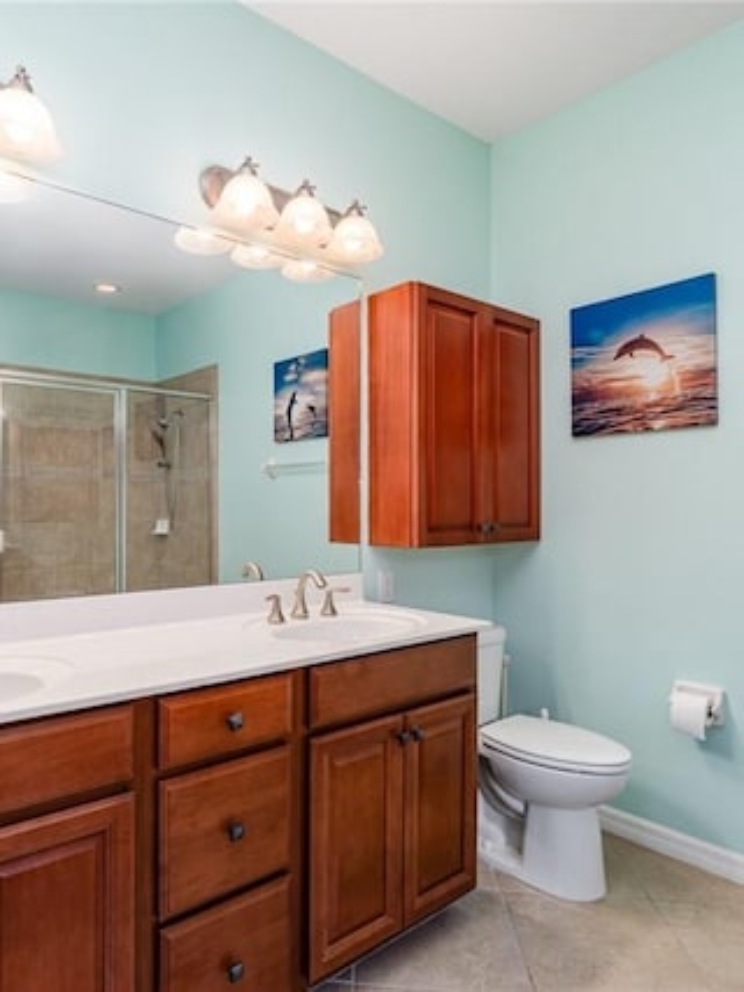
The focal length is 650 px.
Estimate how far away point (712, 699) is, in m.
2.15
